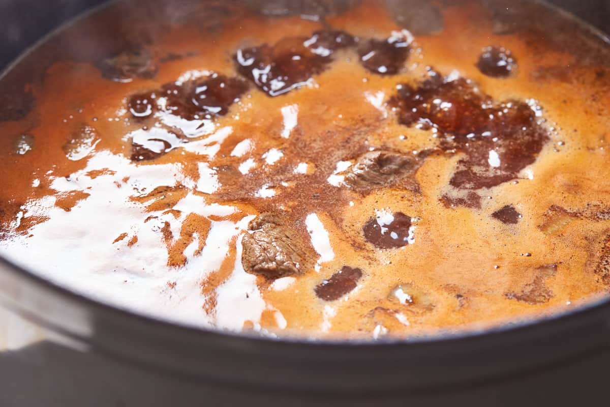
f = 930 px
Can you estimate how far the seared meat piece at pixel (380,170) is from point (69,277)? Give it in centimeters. About 14.7 centimeters.
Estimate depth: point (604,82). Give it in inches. Looks like 19.1 inches.
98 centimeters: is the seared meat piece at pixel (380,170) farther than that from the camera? No
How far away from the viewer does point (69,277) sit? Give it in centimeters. That's 38.3 centimeters.
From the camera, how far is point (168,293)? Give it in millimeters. Somewhere near 377 millimeters.
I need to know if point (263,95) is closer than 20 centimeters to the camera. No
